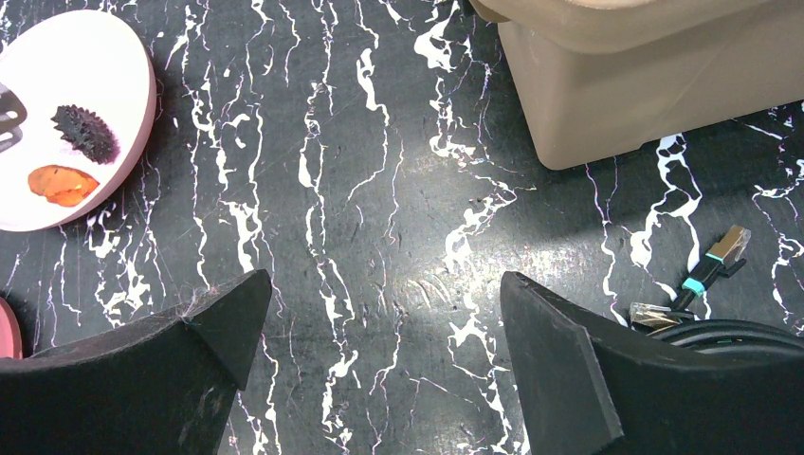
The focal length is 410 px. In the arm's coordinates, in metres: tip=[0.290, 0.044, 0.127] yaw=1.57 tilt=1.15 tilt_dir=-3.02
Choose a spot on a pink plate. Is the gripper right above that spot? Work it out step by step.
Pink plate: at (76, 62)
Spot straight below the gripper: (437, 305)
Gap right in the picture: about -0.321 m
Gap up in the picture: about 0.228 m
Picture right, in the arm's axes = (cos(yaw), sin(yaw)) = (cos(1.57), sin(1.57)) = (0.001, 1.000)
Picture up, in the arm's axes = (-sin(yaw), cos(yaw)) = (-1.000, 0.001)
Move = gap right * picture right + gap up * picture up = -0.321 * (0.001, 1.000) + 0.228 * (-1.000, 0.001) = (-0.228, -0.321) m
Target = tip + move = (0.290, 0.044) + (-0.228, -0.321) = (0.062, -0.277) m
Length of the move = sqrt((-0.228)^2 + (-0.321)^2) = 0.394 m
Lined up (within 0.02 m)? 0.394 >= 0.02, so no
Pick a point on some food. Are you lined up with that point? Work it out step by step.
Food: at (63, 184)
Spot straight below the gripper: (437, 305)
Gap right in the picture: about -0.300 m
Gap up in the picture: about 0.105 m
Picture right, in the arm's axes = (cos(yaw), sin(yaw)) = (cos(1.57), sin(1.57)) = (0.001, 1.000)
Picture up, in the arm's axes = (-sin(yaw), cos(yaw)) = (-1.000, 0.001)
Move = gap right * picture right + gap up * picture up = -0.300 * (0.001, 1.000) + 0.105 * (-1.000, 0.001) = (-0.105, -0.300) m
Target = tip + move = (0.290, 0.044) + (-0.105, -0.300) = (0.185, -0.256) m
Length of the move = sqrt((-0.105)^2 + (-0.300)^2) = 0.318 m
Lined up (within 0.02 m)? 0.318 >= 0.02, so no
